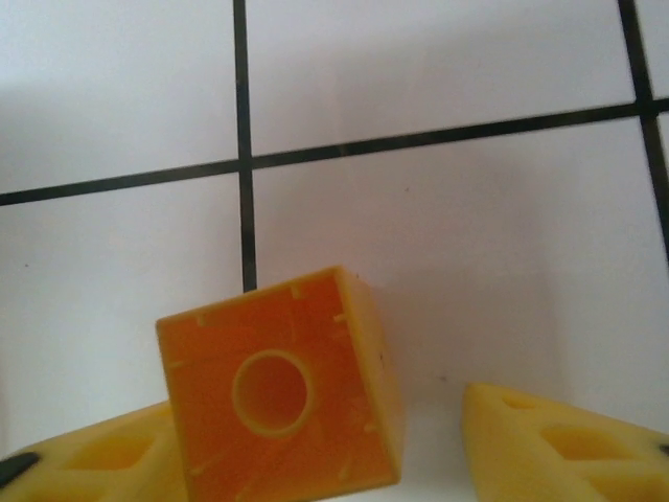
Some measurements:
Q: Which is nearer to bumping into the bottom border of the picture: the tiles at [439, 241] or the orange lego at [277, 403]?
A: The orange lego.
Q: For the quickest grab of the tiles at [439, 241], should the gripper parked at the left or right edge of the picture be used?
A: Right.
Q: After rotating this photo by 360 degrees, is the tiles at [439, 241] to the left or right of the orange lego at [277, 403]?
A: Right.
